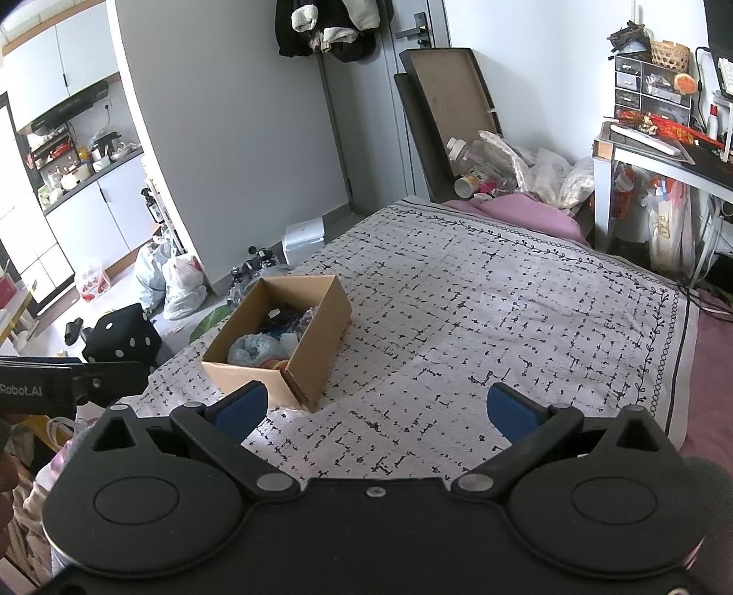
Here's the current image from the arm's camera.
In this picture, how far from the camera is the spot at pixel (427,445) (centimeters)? 37.6 centimeters
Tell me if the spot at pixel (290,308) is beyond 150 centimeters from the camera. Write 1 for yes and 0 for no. 0
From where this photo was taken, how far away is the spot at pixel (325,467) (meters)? 0.374 meters
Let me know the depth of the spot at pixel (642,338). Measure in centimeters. 41.0 centimeters
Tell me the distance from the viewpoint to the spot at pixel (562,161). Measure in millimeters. 843 millimeters
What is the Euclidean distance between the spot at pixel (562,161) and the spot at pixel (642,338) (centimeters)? 65.3 centimeters
